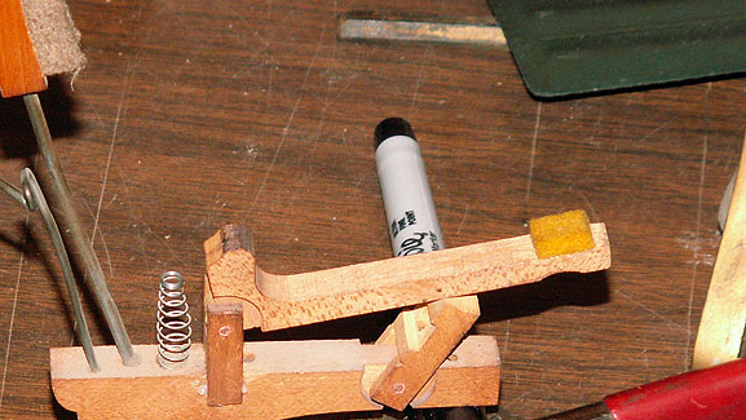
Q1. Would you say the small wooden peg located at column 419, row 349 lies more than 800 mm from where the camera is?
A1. No.

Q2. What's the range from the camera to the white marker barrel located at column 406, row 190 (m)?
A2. About 0.500 m.

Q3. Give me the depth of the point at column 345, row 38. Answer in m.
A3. 0.570 m or so.

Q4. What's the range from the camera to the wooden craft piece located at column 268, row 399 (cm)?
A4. 44.9 cm.

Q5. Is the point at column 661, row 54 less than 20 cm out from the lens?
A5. No.

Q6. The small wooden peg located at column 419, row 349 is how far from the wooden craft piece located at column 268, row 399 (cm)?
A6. About 3.7 cm apart.

